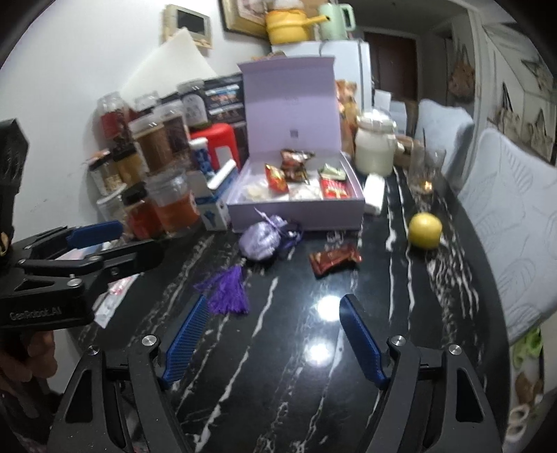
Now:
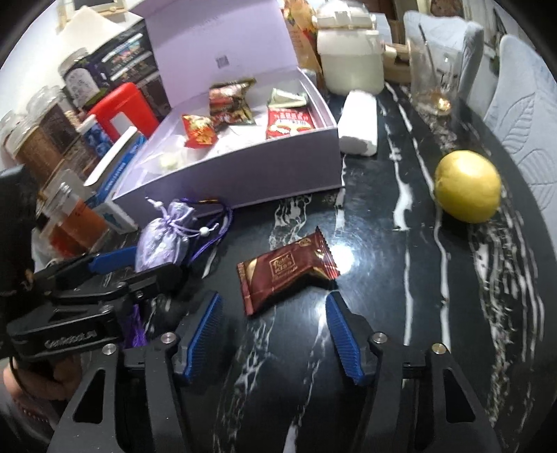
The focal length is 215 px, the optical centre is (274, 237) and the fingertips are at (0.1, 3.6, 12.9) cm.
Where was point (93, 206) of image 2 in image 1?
[201, 202]
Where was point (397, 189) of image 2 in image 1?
[389, 232]
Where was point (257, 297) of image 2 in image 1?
[323, 267]
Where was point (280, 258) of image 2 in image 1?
[333, 252]
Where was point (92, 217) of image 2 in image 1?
[189, 210]
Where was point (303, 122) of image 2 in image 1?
[342, 190]
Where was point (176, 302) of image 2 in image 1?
[267, 272]
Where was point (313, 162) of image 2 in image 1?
[350, 214]
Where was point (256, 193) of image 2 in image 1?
[317, 224]
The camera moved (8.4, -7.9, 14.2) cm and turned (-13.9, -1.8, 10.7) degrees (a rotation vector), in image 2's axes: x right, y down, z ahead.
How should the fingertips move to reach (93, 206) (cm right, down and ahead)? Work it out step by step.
Match in image 1: (201, 202)
Lens distortion: too large to triangulate
Estimated depth ≈ 18.3 cm
Right of the camera ≈ -21.2 cm
Down from the camera ≈ -3.7 cm
Offset = (right, down, depth) − fingertips = (-21.2, -3.7, 18.3) − (0.1, 3.6, 12.9) = (-21.3, -7.3, 5.4) cm
If I closed now, would that point be between the fingertips? no
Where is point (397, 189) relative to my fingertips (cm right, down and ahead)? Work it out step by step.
Match in image 1: (389, 232)
Lens distortion: large, but it mostly cancels out here
Without the rotation = (389, 232) rotated by (13.9, 1.8, -10.7) degrees = (396, 154)
Shift in y = 154 − 189 = -35 px
Pixels from centre = 154 − 237 = -83 px
Depth = (focal length × move down − pixels from centre × move ahead) / shift = (215 × (-7.9) − (-83) × 14.2) / (-35) = (-1698.5 − (-1178.6)) / (-35) = -519.9 / (-35) = 14.9 cm
Right of the camera ≈ 9.9 cm
Down from the camera ≈ -3.9 cm
Offset = (right, down, depth) − fingertips = (9.9, -3.9, 14.9) − (0.1, 3.6, 12.9) = (9.8, -7.5, 2.0) cm
If I closed now, would that point be between the fingertips? no
